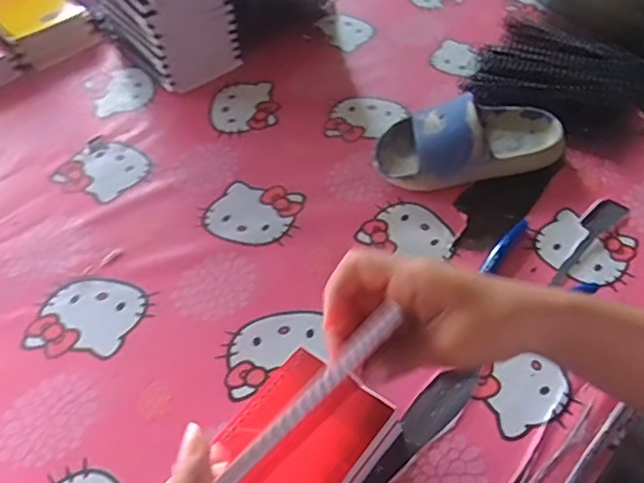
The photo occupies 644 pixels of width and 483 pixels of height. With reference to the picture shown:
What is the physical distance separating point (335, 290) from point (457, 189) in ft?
0.793

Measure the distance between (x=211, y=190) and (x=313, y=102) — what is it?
0.155m

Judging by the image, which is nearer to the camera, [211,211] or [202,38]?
[211,211]

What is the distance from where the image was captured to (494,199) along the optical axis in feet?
1.747

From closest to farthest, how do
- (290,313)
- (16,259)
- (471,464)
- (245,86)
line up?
(471,464) → (290,313) → (16,259) → (245,86)

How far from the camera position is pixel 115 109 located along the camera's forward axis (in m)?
0.656

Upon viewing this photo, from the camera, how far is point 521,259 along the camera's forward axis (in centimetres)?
48.0

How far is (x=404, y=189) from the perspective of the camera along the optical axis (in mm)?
539

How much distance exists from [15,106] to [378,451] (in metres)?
0.537

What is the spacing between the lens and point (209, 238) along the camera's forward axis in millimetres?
533

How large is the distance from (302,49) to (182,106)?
6.29 inches

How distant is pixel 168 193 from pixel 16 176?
14.9cm

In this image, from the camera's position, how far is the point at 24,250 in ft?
1.785

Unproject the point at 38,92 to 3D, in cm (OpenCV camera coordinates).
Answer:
(-30.1, -16.1, 69.2)

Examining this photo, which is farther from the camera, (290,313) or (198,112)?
(198,112)

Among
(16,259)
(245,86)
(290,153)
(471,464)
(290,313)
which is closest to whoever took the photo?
(471,464)

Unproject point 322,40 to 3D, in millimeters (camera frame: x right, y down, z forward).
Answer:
(4, -240, 716)

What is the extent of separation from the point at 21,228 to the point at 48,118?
0.504ft

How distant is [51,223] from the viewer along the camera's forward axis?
564mm

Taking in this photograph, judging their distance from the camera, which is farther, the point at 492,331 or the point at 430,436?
the point at 430,436

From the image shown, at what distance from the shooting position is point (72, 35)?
73.1 cm

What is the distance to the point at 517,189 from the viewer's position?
0.544m

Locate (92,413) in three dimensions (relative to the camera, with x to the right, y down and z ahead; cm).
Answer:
(-15.8, 12.2, 44.1)
